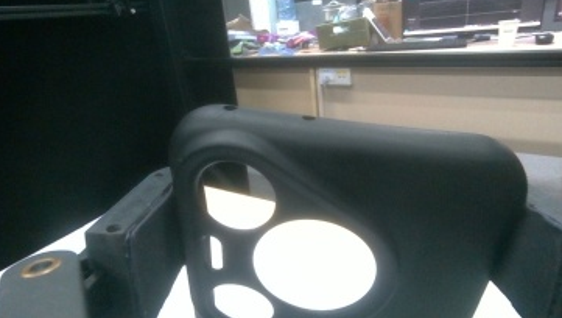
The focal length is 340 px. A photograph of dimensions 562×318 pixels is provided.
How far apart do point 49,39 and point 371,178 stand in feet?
4.574

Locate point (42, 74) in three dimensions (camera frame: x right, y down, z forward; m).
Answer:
(-0.779, -0.278, 1.137)

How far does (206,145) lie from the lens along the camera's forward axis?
0.075 m

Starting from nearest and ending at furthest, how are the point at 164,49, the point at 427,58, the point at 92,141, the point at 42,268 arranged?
the point at 42,268
the point at 427,58
the point at 92,141
the point at 164,49

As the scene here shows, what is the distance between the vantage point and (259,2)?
11.121 ft

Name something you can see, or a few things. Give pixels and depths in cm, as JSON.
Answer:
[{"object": "black phone case", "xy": [351, 228], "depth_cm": 7.6}]

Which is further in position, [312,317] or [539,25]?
[539,25]

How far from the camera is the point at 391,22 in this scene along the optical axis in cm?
176.3

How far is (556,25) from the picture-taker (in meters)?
1.477

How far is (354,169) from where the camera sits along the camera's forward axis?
7.3 cm

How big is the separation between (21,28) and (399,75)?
1.426 metres

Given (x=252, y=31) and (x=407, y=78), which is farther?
(x=252, y=31)

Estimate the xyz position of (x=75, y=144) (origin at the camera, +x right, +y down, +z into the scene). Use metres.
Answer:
(-0.733, -0.053, 1.237)

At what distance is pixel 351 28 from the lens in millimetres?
1720

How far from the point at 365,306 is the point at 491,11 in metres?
1.923

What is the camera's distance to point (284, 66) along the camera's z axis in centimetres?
130.2

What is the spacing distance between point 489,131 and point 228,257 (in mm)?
1649

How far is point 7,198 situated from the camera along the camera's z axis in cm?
105.9
